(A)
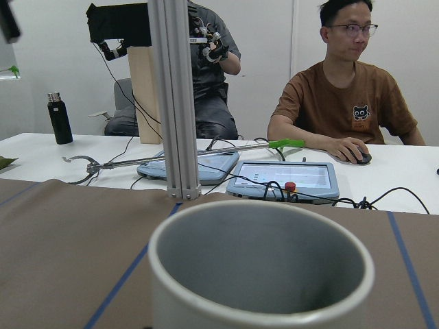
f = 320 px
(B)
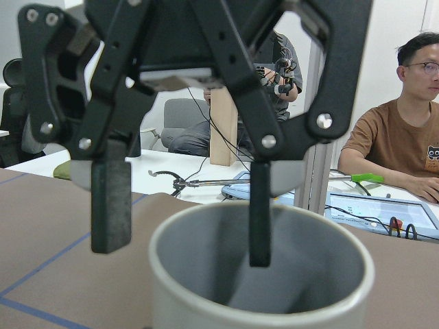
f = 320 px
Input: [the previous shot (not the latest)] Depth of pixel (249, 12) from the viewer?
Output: roughly 90.6 inches
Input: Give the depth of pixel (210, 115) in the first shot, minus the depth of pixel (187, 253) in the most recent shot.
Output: 54.3 inches
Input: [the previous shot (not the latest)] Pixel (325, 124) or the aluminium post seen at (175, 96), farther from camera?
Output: pixel (325, 124)
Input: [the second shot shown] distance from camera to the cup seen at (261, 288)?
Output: roughly 6.1 inches
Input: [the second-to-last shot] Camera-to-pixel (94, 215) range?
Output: roughly 24.9 inches
